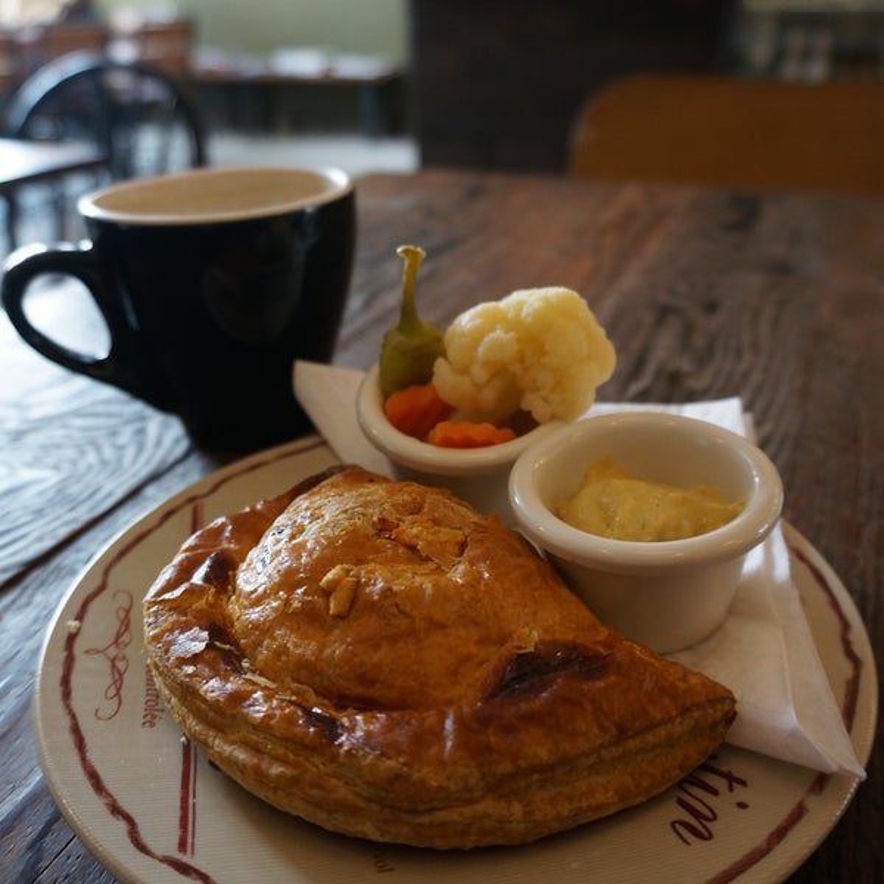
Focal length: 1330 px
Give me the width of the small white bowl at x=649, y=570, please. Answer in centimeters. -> Approx. 7.3 centimeters
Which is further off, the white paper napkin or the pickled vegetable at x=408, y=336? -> The pickled vegetable
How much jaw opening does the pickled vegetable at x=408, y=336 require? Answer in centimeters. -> Approx. 2.0 centimeters
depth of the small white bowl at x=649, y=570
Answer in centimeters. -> Approx. 37.6 centimeters
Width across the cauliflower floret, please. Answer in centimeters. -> Approx. 6.0 centimeters
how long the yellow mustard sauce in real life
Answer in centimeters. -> Approx. 5.3 centimeters
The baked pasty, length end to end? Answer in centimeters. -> Approx. 15.4 centimeters
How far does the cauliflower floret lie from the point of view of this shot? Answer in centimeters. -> Approx. 44.6 centimeters
